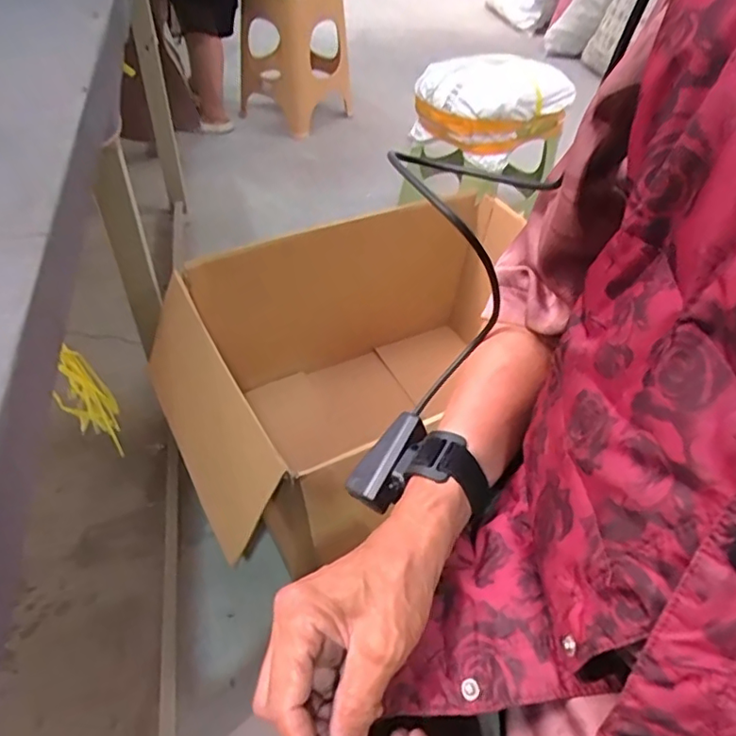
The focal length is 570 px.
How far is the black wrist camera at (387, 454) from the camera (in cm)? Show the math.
Edge pixels: (418, 415), (358, 500)
Actual size ~ 7.3 cm
Size in pixels = sqrt((418 - 358)**2 + (500 - 415)**2) = 104 px
Depth = focal length * actual size / size in pixels = 570 * 7.3 / 104 = 40.0 cm
